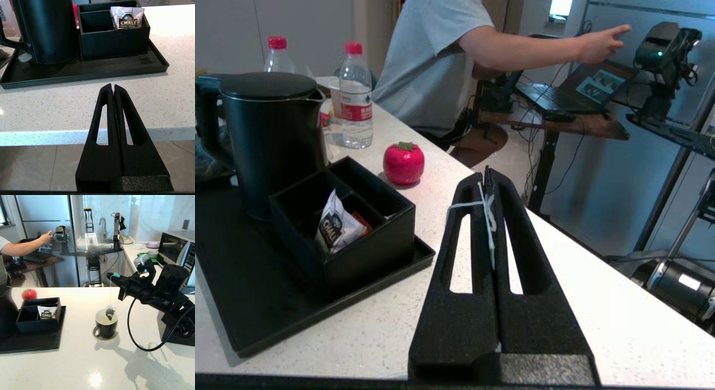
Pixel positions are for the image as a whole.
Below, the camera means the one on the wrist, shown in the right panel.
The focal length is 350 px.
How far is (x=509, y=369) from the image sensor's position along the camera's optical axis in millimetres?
61

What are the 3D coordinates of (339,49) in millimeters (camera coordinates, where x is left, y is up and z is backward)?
(716, 894, -2139)

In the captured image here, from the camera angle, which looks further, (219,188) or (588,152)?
(588,152)

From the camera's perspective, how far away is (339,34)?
211.1 centimetres

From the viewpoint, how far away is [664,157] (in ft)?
4.511

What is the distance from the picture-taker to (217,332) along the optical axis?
353mm

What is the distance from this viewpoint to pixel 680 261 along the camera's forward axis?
1.029 m

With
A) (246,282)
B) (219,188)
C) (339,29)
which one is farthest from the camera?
(339,29)

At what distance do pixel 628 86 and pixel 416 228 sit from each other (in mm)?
1094

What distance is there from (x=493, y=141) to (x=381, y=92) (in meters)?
0.496

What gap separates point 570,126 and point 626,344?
0.891 metres

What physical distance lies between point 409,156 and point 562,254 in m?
0.301

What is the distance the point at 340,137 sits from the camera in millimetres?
787

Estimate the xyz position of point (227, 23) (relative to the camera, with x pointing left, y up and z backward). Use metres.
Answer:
(1.166, 0.879, -1.776)

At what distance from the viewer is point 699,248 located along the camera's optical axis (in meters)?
1.101

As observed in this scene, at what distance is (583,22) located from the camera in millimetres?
1563

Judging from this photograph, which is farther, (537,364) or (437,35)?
(437,35)
